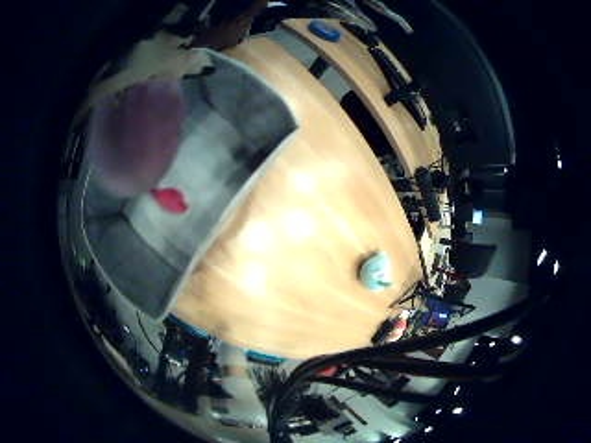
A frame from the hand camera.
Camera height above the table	30.3 cm
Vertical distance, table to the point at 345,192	0.0 cm
